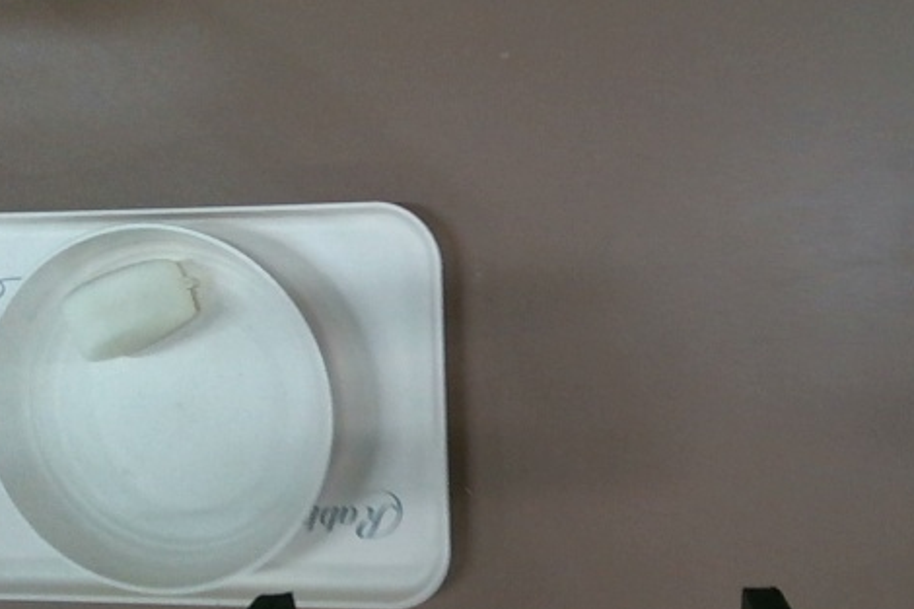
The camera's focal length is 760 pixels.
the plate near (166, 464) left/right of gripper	left
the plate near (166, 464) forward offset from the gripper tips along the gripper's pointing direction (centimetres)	26
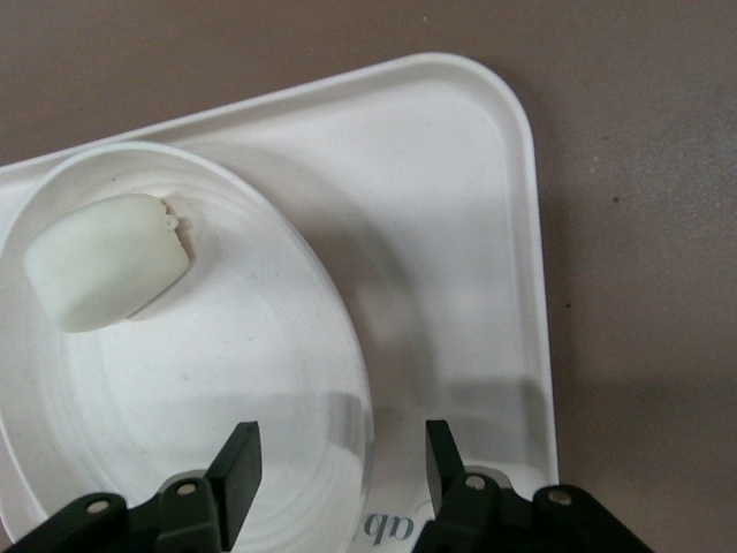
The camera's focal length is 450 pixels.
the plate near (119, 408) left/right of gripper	left
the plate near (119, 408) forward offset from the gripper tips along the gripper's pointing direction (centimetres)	6
